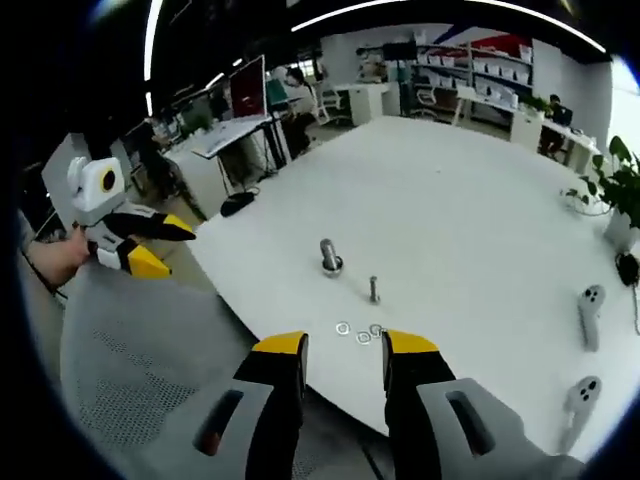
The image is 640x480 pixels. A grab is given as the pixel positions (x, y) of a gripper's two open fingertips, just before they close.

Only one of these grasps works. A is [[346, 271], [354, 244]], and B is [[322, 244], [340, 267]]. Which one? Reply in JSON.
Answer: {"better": "B", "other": "misses"}

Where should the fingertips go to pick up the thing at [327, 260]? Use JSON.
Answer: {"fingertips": [[312, 267], [350, 253]]}

